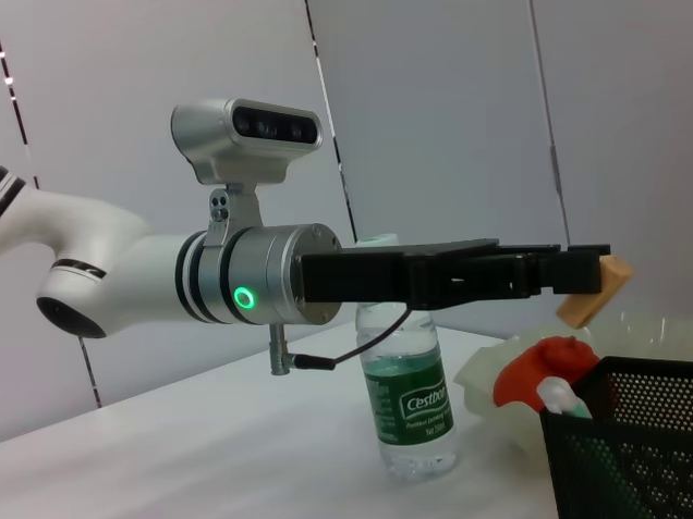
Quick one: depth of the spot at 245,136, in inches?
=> 14.9 inches.
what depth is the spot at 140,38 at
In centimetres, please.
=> 85.8 centimetres.
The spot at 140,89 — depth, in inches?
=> 33.9 inches.
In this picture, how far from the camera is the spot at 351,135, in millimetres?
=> 943 millimetres.
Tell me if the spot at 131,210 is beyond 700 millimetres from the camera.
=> Yes.
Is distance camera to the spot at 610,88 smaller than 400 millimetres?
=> No.
